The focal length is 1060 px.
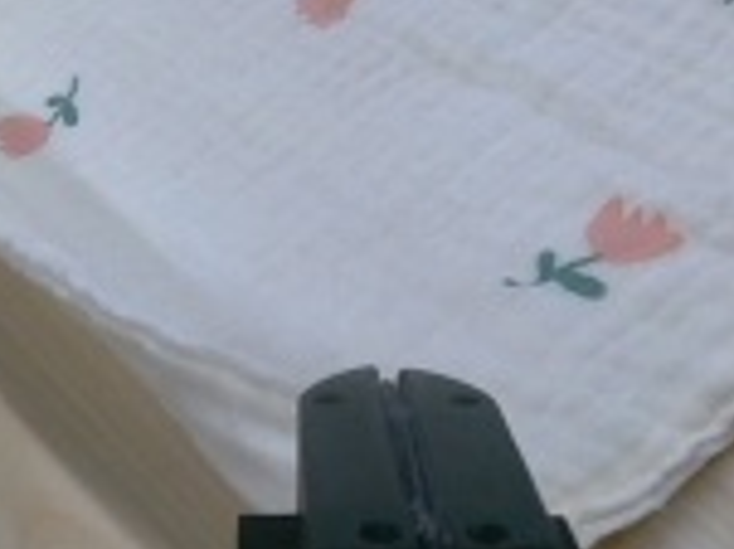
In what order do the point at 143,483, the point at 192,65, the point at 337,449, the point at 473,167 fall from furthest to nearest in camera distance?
the point at 192,65 → the point at 473,167 → the point at 143,483 → the point at 337,449

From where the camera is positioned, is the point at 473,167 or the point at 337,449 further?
the point at 473,167

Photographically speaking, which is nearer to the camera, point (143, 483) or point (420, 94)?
point (143, 483)

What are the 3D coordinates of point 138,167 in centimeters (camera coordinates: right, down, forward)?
(-4.7, -2.2, 21.8)

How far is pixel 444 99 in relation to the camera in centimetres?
21.1

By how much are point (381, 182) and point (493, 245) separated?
0.090 ft

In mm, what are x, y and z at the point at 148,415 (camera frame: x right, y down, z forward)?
(-37, 24, 177)

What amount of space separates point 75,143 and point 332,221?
68 millimetres

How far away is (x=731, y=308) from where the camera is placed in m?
0.163

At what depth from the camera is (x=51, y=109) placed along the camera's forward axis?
23.8 centimetres

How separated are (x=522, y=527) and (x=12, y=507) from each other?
11.7 centimetres

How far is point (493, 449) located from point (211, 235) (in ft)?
0.385

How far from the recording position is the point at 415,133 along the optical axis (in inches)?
8.09

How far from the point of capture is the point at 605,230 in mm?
179

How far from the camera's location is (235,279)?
0.191 metres

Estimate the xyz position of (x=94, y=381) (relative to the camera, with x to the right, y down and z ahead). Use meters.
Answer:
(-0.048, 0.019, 0.184)

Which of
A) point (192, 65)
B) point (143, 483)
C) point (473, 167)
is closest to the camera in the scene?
point (143, 483)

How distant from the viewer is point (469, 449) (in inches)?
3.61

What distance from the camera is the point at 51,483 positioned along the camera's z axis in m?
0.172

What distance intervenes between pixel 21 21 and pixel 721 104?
0.168 meters

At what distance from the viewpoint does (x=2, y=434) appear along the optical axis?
7.12 inches

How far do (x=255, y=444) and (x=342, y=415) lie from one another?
66mm

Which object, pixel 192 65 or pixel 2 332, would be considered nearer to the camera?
pixel 2 332
